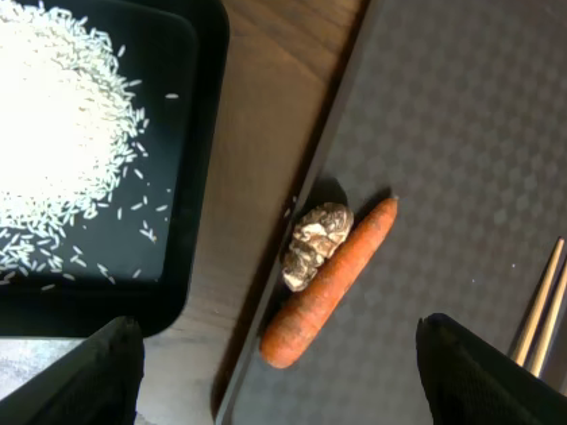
What's the along-axis gap between the gripper tips and the black tray near (159, 14) in centimeters? No need to be exact.
19 centimeters
Would the tool's pointing direction hit within 4.6 centimeters of the black tray near (159, 14)? (yes/no)
No
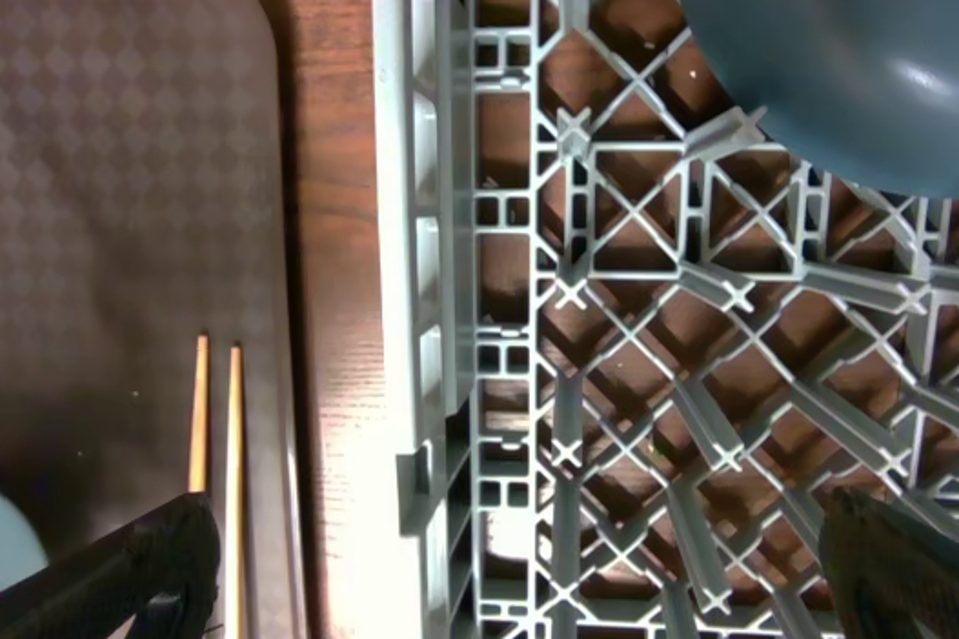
What's the along-axis gap between the gripper tips and the chopstick near (235, 428) in centimeters? No need to be exact.
18 centimeters
